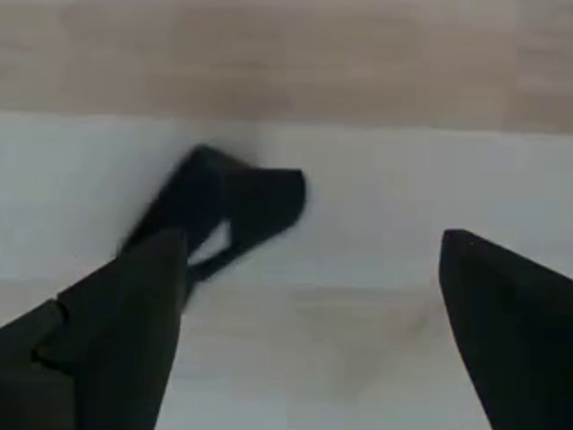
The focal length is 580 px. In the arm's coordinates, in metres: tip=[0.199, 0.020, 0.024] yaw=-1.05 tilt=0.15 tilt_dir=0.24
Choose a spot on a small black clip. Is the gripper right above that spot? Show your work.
Small black clip: pixel (225, 211)
Spot straight below the gripper: (295, 196)
Gap right in the picture ≈ -0.018 m
Gap up in the picture ≈ -0.003 m
Picture right, in the arm's axes = (cos(yaw), sin(yaw)) = (cos(-1.05), sin(-1.05)) = (0.498, -0.867)
Picture up, in the arm's axes = (-sin(yaw), cos(yaw)) = (0.867, 0.498)
Move = gap right · picture right + gap up · picture up = -0.018 · (0.498, -0.867) + (-0.003) · (0.867, 0.498) = (-0.012, 0.014) m
Target = tip + move = (0.199, 0.020) + (-0.012, 0.014) = (0.187, 0.034) m
Length of the move = √((-0.012)² + 0.014²) = 0.018 m
Lined up (within 0.02 m)? 0.018 < 0.02, so yes
